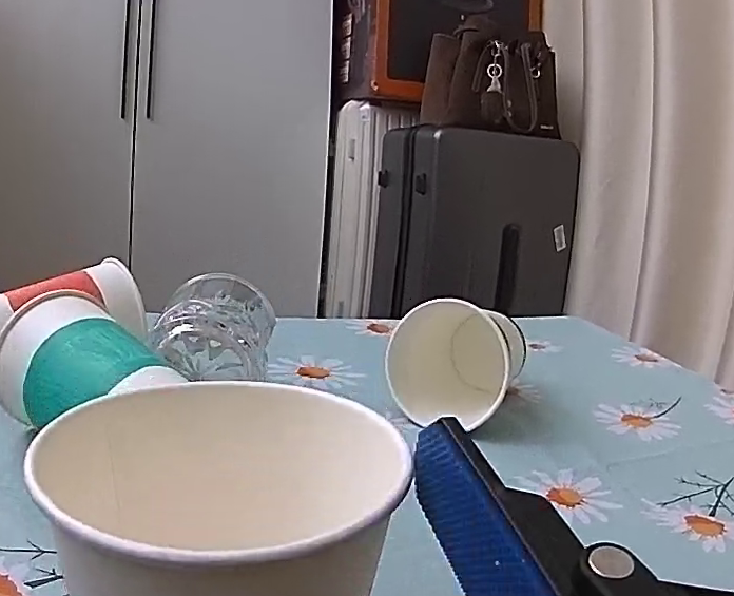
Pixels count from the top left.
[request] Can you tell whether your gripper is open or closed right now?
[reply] I can't tell for sure, because only one blue and black finger is clearly visible, beside the rim of the nearest cup.
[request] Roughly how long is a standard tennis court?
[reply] A standard tennis court is about 23.8 metres, or 78 feet, long.
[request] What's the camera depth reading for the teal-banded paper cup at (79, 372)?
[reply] I'd estimate 0.8 feet.
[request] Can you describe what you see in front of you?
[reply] I see several paper cups and a clear patterned cup on a table with a light blue daisy-print cover, with a blue and black gripper finger at the lower right and a cabinet, suitcases, a brown handbag and a pale curtain behind.
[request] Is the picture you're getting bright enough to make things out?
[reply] Yes, the scene is evenly lit and the objects are easy to make out, though the image is a little soft.
